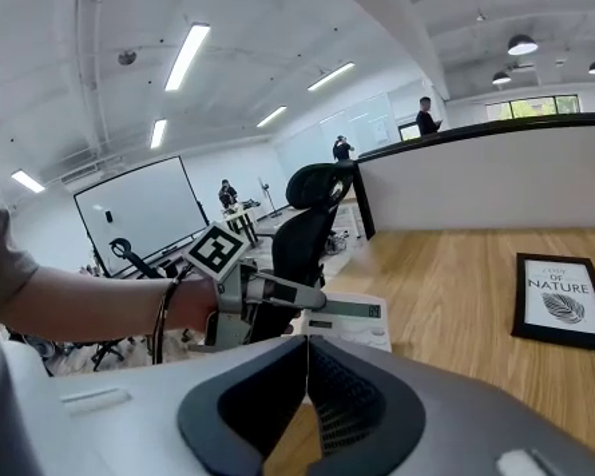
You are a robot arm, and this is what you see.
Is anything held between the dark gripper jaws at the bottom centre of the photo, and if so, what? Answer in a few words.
No object is clearly held

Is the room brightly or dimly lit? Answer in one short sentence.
The room is brightly lit.

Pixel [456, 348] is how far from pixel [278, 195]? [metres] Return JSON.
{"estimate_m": 6.47}

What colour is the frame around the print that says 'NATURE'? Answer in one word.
Black

